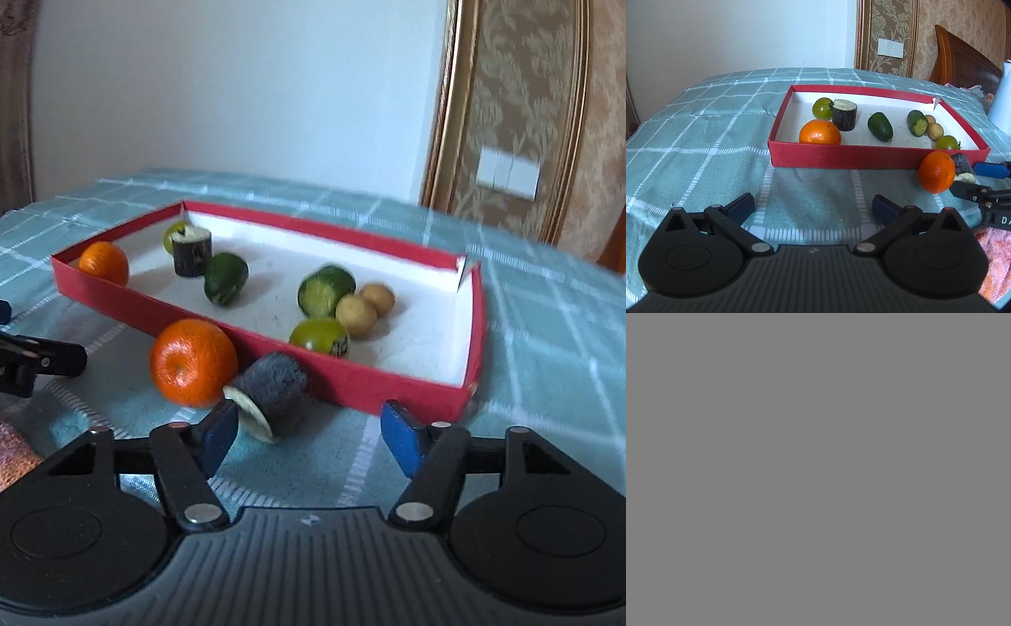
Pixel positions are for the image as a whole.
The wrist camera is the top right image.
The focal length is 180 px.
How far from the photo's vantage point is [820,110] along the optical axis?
245 mm

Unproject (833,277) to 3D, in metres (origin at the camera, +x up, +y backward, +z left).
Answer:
(-0.039, -0.045, -0.006)

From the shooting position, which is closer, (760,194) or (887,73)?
(760,194)

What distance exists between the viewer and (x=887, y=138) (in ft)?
0.696

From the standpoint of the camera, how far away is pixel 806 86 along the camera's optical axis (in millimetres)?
308

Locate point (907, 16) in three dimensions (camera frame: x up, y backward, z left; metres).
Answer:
(0.716, -0.646, -0.493)

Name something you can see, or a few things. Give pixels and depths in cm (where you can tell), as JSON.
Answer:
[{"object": "green tomato", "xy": [822, 108], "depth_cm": 24.4}, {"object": "white jug", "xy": [1001, 96]}, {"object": "wooden headboard", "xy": [962, 62]}, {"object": "red box", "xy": [842, 160], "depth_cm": 17.5}]

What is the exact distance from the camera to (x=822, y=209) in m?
0.147

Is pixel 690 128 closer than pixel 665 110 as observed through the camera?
Yes

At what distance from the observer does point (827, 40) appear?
2.428 ft

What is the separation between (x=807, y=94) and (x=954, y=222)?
0.973ft

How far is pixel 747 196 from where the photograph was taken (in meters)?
0.128

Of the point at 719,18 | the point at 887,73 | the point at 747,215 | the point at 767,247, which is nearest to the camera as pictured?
the point at 767,247

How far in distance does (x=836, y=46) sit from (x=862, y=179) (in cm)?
80.8

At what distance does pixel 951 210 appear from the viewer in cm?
7.5

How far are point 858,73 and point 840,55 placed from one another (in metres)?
0.340

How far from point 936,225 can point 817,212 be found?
97 millimetres

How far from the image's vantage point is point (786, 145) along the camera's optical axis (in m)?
0.165
